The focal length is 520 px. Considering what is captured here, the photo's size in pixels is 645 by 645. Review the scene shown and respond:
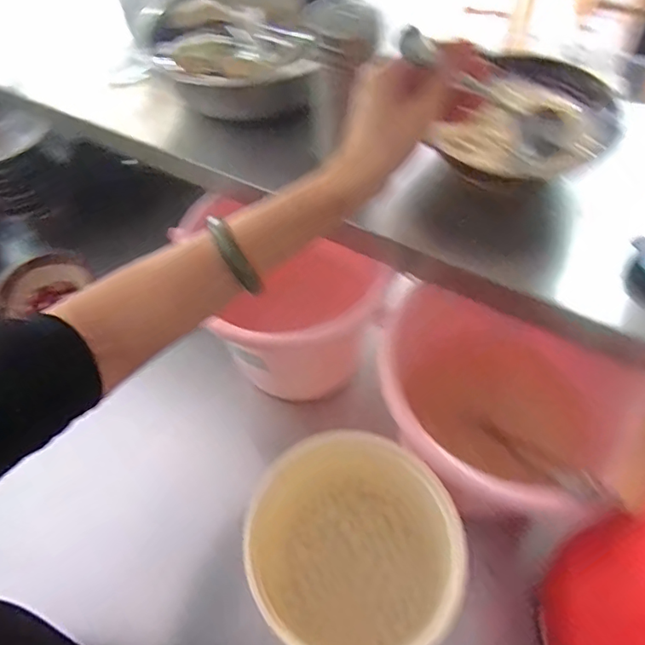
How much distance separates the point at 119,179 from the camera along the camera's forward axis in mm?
913

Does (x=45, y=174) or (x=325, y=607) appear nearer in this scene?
(x=325, y=607)

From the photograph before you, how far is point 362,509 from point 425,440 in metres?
0.195

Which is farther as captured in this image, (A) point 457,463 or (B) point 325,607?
(B) point 325,607

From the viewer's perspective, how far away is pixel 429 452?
0.471m

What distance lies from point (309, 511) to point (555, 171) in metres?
0.441

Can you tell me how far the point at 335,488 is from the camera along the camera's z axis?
2.075ft

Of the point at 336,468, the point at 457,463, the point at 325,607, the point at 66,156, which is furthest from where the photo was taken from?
the point at 66,156

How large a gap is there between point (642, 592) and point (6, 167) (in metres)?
0.939

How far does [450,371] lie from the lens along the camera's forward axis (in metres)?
0.630

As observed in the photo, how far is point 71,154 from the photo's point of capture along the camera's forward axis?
0.819 meters

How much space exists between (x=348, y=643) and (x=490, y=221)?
454 millimetres

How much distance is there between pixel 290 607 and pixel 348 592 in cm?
6.5

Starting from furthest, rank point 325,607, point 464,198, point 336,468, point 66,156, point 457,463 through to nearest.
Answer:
1. point 66,156
2. point 336,468
3. point 325,607
4. point 464,198
5. point 457,463

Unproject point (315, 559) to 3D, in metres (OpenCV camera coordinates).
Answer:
(-0.009, 0.260, 0.602)

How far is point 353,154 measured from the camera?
1.173 ft

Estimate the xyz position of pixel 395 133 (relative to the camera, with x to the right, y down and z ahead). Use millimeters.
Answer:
(50, -131, 354)

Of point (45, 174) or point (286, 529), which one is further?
point (45, 174)

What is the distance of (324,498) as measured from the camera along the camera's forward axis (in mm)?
627

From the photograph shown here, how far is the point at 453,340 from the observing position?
2.037 ft

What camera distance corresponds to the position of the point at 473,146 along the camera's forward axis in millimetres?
460

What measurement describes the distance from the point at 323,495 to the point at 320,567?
0.243 ft

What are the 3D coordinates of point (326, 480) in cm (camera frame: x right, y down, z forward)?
(0.3, 18.4, 63.5)
